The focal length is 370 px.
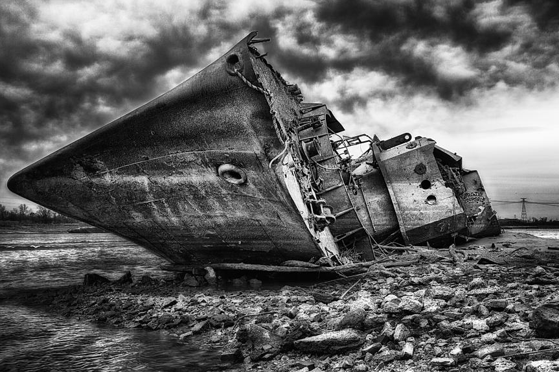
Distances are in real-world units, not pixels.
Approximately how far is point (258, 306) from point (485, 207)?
27.2 ft

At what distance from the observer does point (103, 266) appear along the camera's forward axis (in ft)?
42.5

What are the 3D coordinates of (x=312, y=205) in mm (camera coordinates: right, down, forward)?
(631, 378, 7076)

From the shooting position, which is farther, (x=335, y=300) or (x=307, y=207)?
(x=307, y=207)

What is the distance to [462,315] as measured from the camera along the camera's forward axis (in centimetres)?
333

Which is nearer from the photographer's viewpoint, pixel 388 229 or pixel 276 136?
pixel 276 136

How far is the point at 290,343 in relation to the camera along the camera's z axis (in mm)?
3428

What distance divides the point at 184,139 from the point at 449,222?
21.3 ft

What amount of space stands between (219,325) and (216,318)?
0.11 m

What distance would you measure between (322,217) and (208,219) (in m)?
2.09

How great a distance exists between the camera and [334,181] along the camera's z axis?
8.23 metres

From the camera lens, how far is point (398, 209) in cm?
883

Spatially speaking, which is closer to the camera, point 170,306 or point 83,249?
point 170,306

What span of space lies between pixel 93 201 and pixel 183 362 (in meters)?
4.83

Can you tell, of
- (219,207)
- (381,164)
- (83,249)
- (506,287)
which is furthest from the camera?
(83,249)

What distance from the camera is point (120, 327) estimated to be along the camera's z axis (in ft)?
16.5

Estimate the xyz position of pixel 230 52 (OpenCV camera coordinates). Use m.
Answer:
(-0.82, -2.23, 6.15)

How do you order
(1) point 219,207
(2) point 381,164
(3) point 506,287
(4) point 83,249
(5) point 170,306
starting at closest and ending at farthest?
(3) point 506,287 → (5) point 170,306 → (1) point 219,207 → (2) point 381,164 → (4) point 83,249

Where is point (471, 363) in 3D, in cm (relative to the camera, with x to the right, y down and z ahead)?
(129, 119, 248)

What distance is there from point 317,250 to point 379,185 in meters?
3.25

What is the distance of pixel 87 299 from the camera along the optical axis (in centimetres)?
646

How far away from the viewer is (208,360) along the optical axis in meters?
3.67

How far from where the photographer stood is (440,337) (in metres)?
3.01
